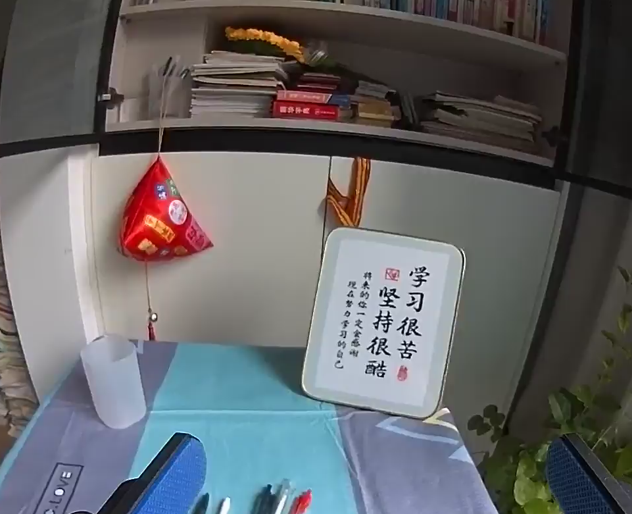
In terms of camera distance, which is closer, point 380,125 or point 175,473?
point 175,473

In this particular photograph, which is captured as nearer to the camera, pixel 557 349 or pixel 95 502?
pixel 95 502

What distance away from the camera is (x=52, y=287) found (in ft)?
2.620

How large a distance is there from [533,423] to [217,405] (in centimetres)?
87.4

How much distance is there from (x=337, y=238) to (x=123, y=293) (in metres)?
0.575

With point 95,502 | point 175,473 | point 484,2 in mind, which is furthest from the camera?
point 484,2

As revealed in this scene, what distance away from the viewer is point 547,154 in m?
0.830

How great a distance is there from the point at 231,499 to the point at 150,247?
1.572ft

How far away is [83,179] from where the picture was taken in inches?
30.97

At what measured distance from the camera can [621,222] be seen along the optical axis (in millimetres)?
687

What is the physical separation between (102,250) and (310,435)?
0.655 metres

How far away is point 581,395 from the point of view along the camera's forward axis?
50.8 cm

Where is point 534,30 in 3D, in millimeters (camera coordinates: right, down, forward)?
(532, -623, 834)

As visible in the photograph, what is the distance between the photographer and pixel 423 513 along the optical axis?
0.348m

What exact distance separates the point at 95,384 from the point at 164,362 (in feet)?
0.594

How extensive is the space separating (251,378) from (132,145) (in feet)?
1.857

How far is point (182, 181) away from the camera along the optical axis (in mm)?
801

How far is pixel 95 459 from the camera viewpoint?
0.388m

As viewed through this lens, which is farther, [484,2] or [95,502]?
[484,2]

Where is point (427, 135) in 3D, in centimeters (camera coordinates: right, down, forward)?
(22.3, -25.8, 79.6)

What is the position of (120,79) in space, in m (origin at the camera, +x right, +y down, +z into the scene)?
(-0.466, -0.426, 0.812)

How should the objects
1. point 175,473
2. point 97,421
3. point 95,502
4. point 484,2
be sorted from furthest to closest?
point 484,2 → point 97,421 → point 95,502 → point 175,473

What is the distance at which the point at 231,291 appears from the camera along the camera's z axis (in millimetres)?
871
